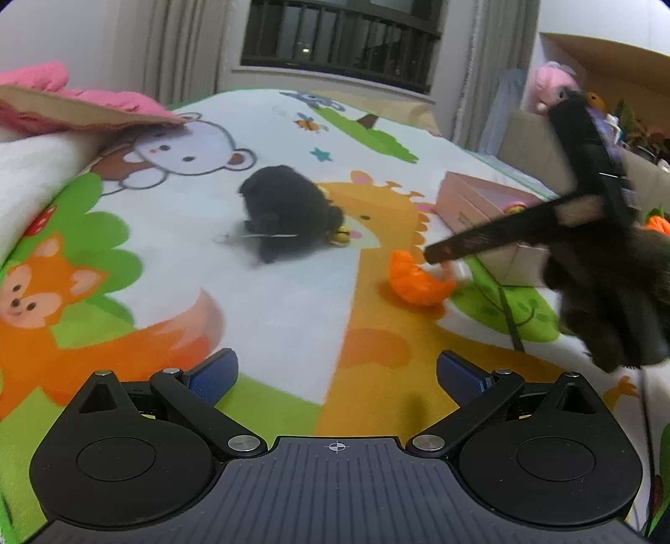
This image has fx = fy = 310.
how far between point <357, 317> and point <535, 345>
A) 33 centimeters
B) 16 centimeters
B)
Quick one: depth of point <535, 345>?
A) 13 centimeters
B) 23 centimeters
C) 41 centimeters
B)
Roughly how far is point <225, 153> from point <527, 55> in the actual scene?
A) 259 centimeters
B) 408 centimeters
A)
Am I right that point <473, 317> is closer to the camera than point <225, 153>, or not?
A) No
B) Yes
B)
